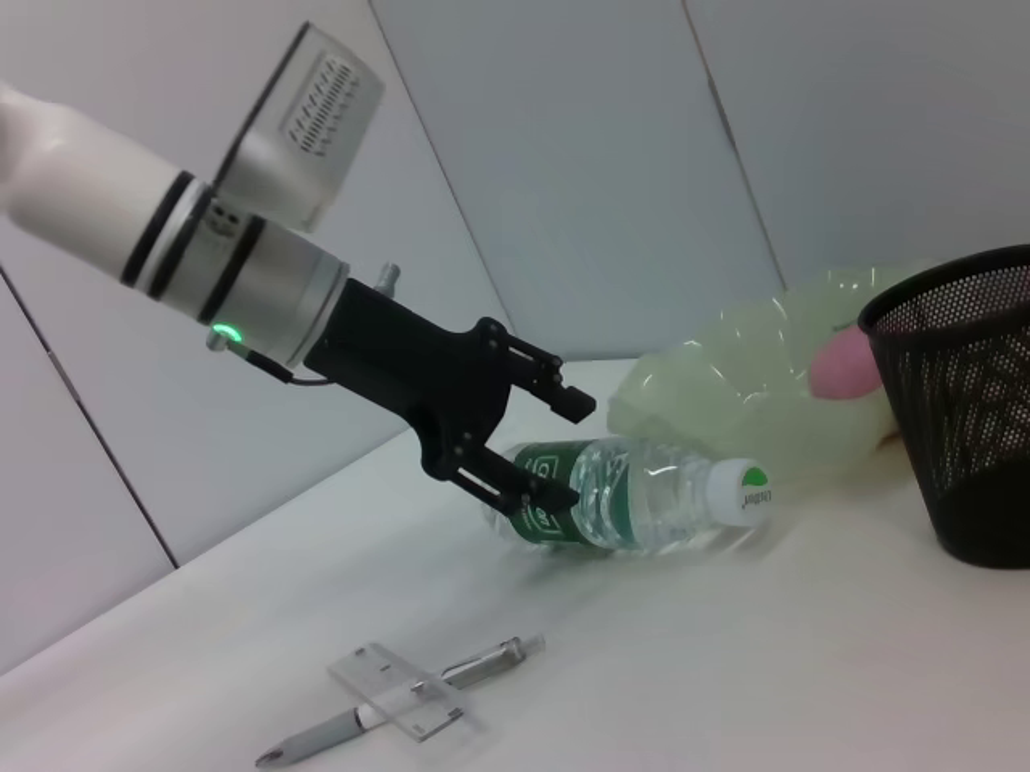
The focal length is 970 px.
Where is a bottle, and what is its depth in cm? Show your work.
Location: (652, 497)
Edges: (626, 548), (631, 439)
Size in pixels = sqrt((631 - 626)^2 + (548 - 439)^2) = 109 px
True size ≈ 5.6 cm
Depth = focal length * true size / size in pixels = 970 * 5.6 / 109 = 49.8 cm
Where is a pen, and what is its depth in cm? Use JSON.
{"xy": [506, 655], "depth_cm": 47.2}
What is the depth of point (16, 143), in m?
0.37
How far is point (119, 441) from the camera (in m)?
0.83
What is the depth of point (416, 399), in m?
0.44
